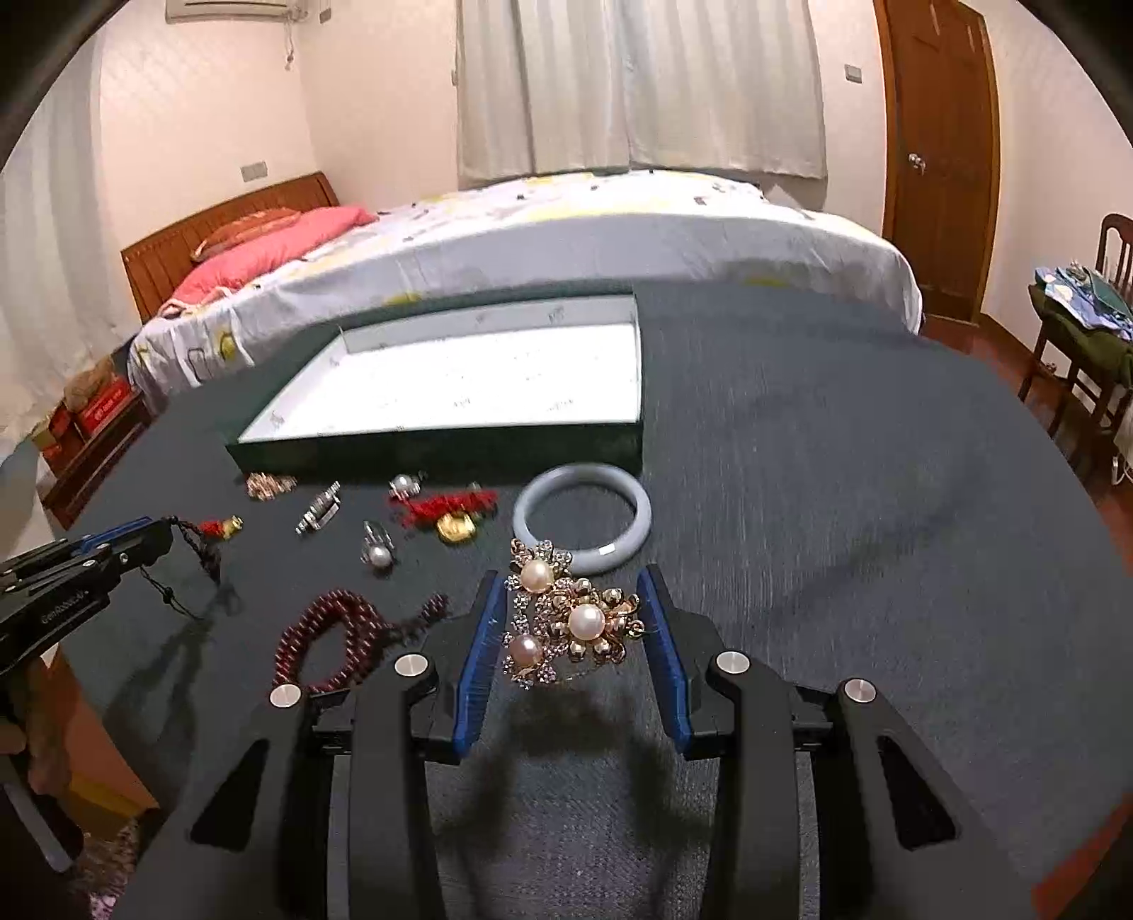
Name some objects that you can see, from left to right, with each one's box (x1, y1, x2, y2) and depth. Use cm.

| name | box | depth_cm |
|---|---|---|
| bed | [123, 170, 921, 408] | 56.0 |
| pink pillow | [159, 206, 377, 318] | 90.3 |
| gold chain jewelry | [246, 472, 297, 501] | 26.7 |
| red cord bracelet | [273, 590, 448, 694] | 16.8 |
| silver hair clip | [295, 481, 341, 535] | 24.4 |
| red cord bracelet | [391, 489, 497, 528] | 22.3 |
| pale jade bangle | [513, 464, 651, 576] | 19.1 |

